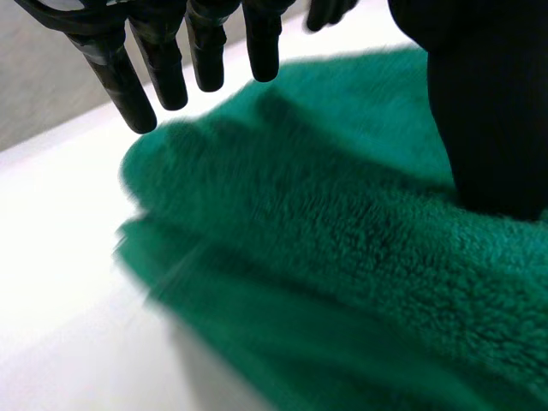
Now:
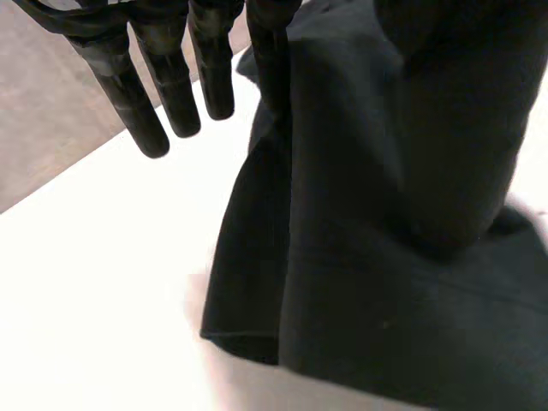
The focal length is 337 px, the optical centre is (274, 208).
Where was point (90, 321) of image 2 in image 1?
[75, 256]
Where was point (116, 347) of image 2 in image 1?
[93, 287]
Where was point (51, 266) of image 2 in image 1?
[54, 194]
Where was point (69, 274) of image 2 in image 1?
[69, 205]
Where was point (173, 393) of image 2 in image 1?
[137, 348]
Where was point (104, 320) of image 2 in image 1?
[90, 258]
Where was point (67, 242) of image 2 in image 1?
[75, 174]
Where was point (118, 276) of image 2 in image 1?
[115, 216]
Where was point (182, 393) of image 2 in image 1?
[147, 351]
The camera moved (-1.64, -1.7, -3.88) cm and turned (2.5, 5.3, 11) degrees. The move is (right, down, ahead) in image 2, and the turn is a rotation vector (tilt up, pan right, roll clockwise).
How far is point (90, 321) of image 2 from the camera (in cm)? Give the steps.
Same point in image 1: (75, 256)
Lens distortion: small
Without the rotation = (75, 256) rotated by (-2.5, -5.3, -11) degrees = (44, 317)
Shift in x = 44 - 90 = -46 px
Pixels from centre = 44 - 274 = -230 px
Depth = (focal length * move right - pixels from centre * move ahead) / shift = (337 * (-1.64) - (-230) * (-3.88)) / (-46) = (-552.68 - 892.4) / (-46) = -1445.08 / (-46) = 31.4 cm
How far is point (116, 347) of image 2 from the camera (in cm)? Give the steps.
Same point in image 1: (93, 287)
Lens distortion: small
Without the rotation = (93, 287) rotated by (-2.5, -5.3, -11) degrees = (70, 346)
Shift in x = 70 - 116 = -46 px
Pixels from centre = 70 - 274 = -204 px
Depth = (focal length * move right - pixels from centre * move ahead) / shift = (337 * (-1.64) - (-204) * (-3.88)) / (-46) = (-552.68 - 791.52) / (-46) = -1344.2 / (-46) = 29.2 cm
